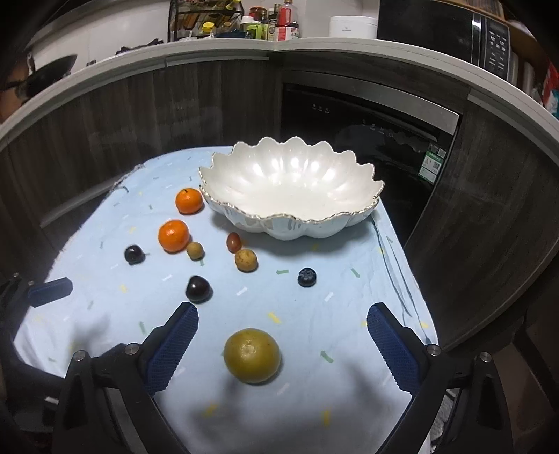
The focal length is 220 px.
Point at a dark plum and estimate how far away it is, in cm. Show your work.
Location: (198, 288)
Edge pixels: (190, 277), (205, 302)
Span in the image = √((205 - 190)² + (302 - 277)²) = 29 px
True span ≈ 3.0 cm
Distance = focal length × true span / span in the image = 220 × 3.0 / 29 = 22.8 cm
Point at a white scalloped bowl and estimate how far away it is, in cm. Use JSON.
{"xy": [266, 224], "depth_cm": 23.3}
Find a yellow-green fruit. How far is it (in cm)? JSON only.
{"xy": [252, 355], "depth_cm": 14.5}
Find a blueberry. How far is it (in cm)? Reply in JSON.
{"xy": [306, 277], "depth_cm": 23.6}
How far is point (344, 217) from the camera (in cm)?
22.8
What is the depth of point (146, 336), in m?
0.178
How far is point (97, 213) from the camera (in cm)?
30.8
